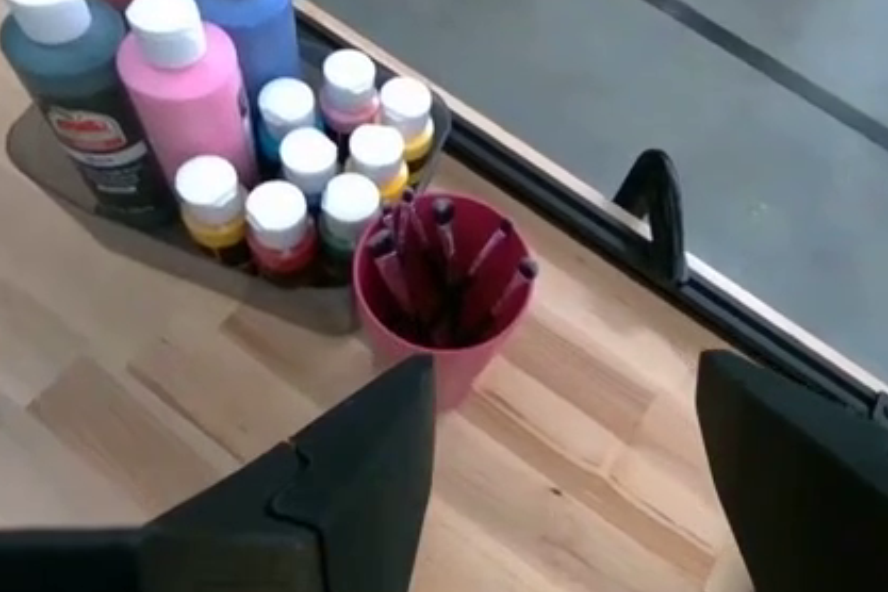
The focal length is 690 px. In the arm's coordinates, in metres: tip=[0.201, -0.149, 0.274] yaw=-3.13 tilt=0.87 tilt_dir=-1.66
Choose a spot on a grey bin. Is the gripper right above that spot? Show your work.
Grey bin: at (54, 162)
Where the gripper would land: (463, 554)
Error right in the picture ≈ -0.221 m
Error up in the picture ≈ 0.171 m
Picture right, in the arm's axes = (cos(yaw), sin(yaw)) = (cos(-3.13), sin(-3.13)) = (-1.000, -0.012)
Picture up, in the arm's axes = (-sin(yaw), cos(yaw)) = (0.012, -1.000)
Move = error right * picture right + error up * picture up = -0.221 * (-1.000, -0.012) + 0.171 * (0.012, -1.000) = (0.223, -0.168) m
Goal = tip + move = (0.201, -0.149) + (0.223, -0.168) = (0.424, -0.317) m
Length of the move = sqrt(0.223^2 + (-0.168)^2) = 0.279 m
Lined up (within 0.02 m)? 0.279 >= 0.02, so no
